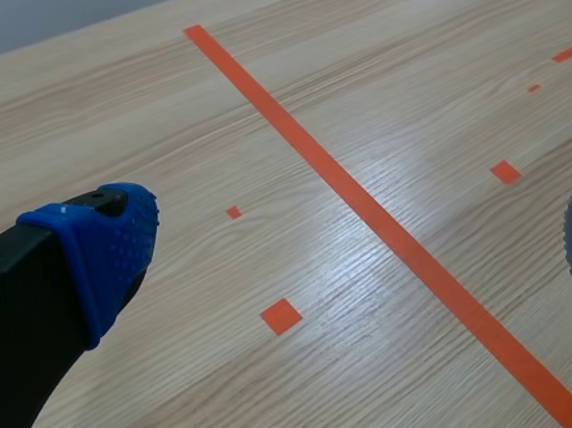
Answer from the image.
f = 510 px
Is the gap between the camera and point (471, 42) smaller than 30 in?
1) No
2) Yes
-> 2) Yes
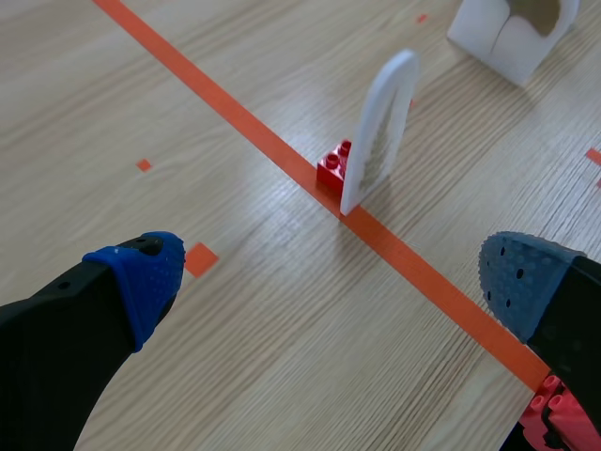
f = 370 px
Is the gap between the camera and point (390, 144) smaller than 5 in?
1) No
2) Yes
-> 1) No
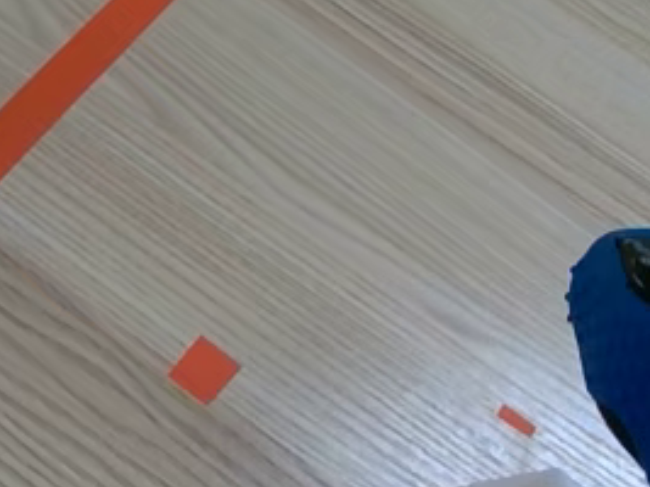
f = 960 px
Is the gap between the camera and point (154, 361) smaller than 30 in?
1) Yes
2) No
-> 1) Yes
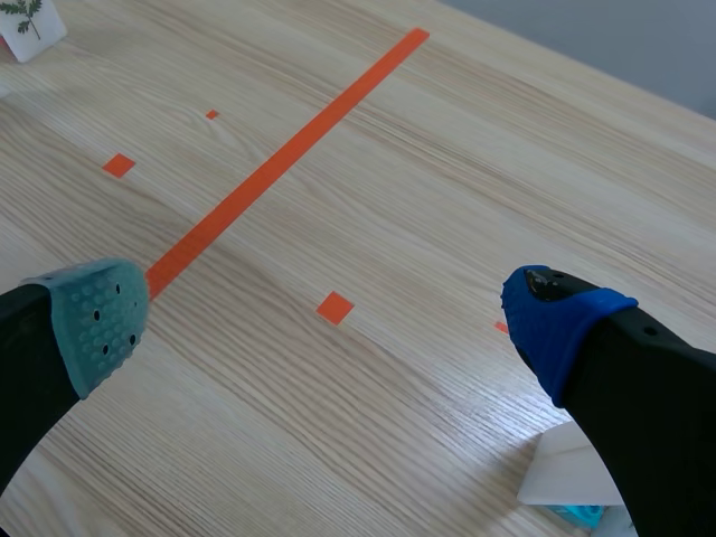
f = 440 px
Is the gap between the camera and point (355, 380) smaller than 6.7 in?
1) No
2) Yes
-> 1) No
